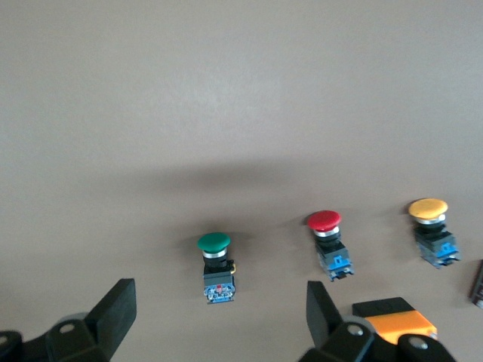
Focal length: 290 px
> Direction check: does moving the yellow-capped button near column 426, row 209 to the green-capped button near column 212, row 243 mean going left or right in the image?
Left.
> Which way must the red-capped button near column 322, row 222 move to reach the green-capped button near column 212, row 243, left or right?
Left.
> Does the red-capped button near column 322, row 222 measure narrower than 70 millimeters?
Yes.
